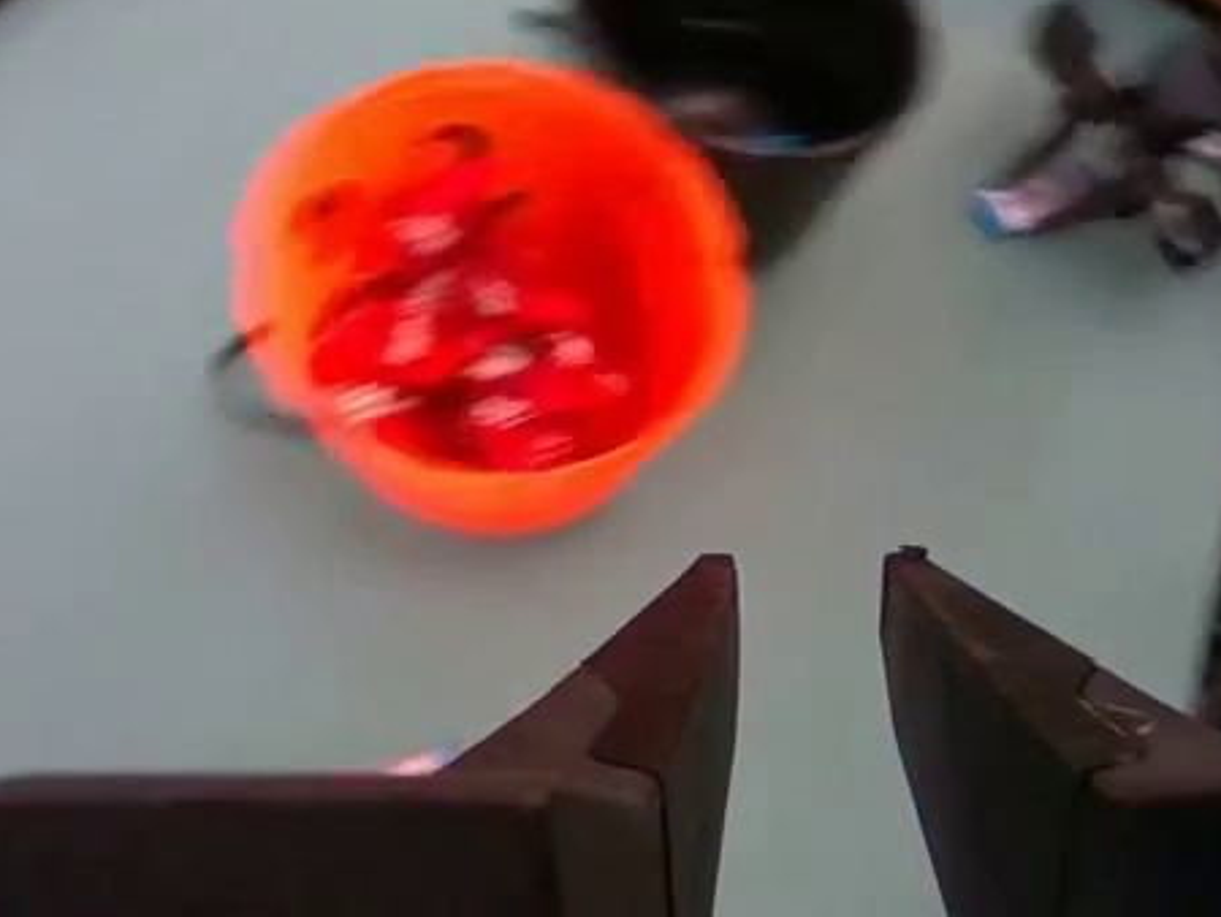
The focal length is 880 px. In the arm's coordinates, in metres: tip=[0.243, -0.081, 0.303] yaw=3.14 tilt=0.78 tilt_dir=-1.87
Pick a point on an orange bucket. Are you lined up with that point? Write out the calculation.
Orange bucket: pixel (487, 294)
Spot straight below the gripper: (558, 743)
Gap right in the picture ≈ -0.052 m
Gap up in the picture ≈ 0.187 m
Picture right, in the arm's axes = (cos(yaw), sin(yaw)) = (cos(3.14), sin(3.14)) = (-1.000, 0.002)
Picture up, in the arm's axes = (-sin(yaw), cos(yaw)) = (-0.002, -1.000)
Move = gap right · picture right + gap up · picture up = -0.052 · (-1.000, 0.002) + 0.187 · (-0.002, -1.000) = (0.052, -0.187) m
Target = tip + move = (0.243, -0.081) + (0.052, -0.187) = (0.295, -0.268) m
Distance to move = √(0.052² + (-0.187)²) = 0.194 m
Lined up (within 0.02 m)? 0.194 ≥ 0.02, so no
